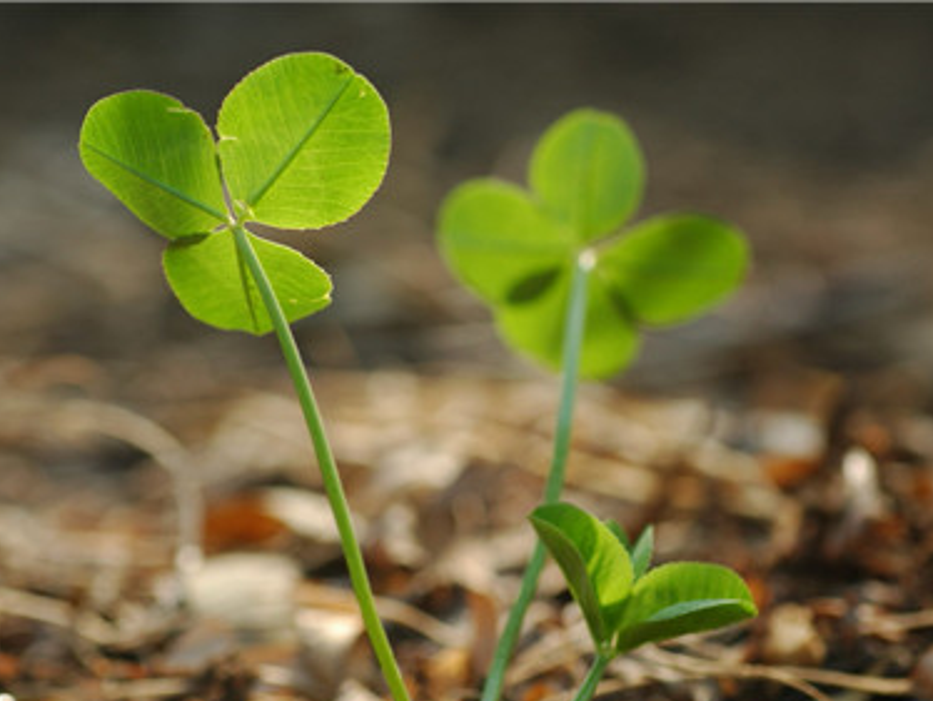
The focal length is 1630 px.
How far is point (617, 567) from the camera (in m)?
0.13
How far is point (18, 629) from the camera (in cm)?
18.9
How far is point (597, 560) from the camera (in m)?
0.13
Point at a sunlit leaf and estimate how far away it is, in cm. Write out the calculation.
Position in the image: (303, 140)
Opposite edges: (250, 218), (350, 68)
Span in the image = √((350 − 250)² + (218 − 68)²) = 180 px
Actual span ≈ 1.5 cm
Depth = focal length × actual span ÷ span in the image = 1630 × 1.5 ÷ 180 = 13.6 cm
